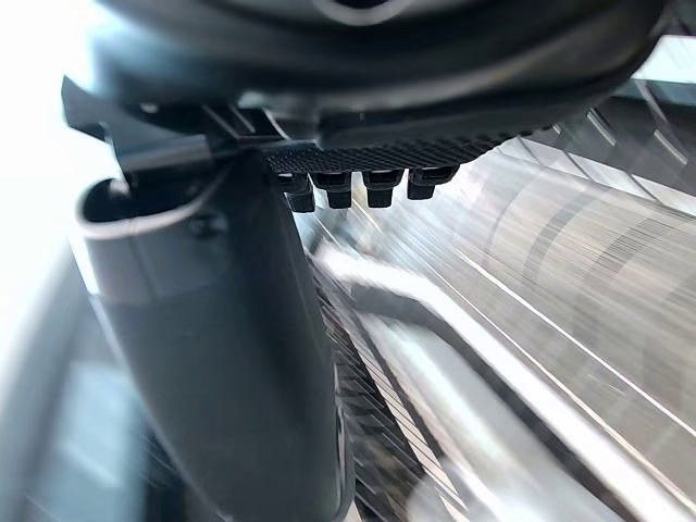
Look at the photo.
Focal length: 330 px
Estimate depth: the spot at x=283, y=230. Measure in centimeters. 6.1
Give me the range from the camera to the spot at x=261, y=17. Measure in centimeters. 4.0
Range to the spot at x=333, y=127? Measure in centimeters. 5.2
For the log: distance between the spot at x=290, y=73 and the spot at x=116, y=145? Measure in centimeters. 2.9
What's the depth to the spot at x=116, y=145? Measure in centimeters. 4.9
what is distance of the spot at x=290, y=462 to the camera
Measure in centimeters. 6.6
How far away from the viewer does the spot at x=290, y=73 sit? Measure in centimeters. 4.5
